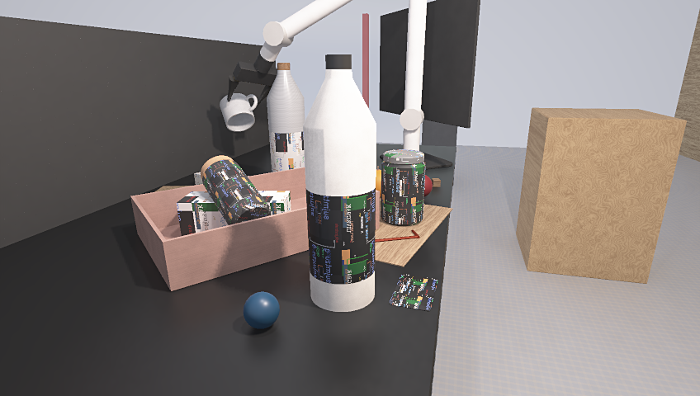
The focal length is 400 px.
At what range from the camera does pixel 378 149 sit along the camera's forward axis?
5.033ft

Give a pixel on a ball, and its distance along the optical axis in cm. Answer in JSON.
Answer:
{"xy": [261, 310], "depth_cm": 45.8}

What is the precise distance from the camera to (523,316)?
1.583 metres

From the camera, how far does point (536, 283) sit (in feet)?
5.985

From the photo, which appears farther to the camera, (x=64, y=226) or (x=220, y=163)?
(x=64, y=226)

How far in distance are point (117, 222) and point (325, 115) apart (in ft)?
1.991

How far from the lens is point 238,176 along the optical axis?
68.0 cm

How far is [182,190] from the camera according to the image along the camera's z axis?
783 millimetres

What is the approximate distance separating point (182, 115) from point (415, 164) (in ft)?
2.438

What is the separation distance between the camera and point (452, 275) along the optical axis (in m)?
1.898

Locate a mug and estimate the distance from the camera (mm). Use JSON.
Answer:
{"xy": [238, 107], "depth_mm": 1172}

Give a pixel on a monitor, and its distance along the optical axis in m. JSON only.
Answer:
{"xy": [439, 64], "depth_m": 1.127}

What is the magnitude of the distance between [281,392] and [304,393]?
2.2cm

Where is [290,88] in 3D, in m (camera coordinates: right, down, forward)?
(-0.137, -0.251, 0.916)

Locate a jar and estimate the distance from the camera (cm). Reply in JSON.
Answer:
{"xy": [403, 187], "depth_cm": 75.0}

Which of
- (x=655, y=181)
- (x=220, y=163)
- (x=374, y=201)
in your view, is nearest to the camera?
(x=374, y=201)

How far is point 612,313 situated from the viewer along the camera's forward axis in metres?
1.598

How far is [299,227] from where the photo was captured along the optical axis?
66.1 cm

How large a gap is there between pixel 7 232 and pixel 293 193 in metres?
0.535

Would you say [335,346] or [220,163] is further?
[220,163]

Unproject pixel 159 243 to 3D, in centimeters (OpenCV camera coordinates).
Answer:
(-26.7, 6.4, 55.9)
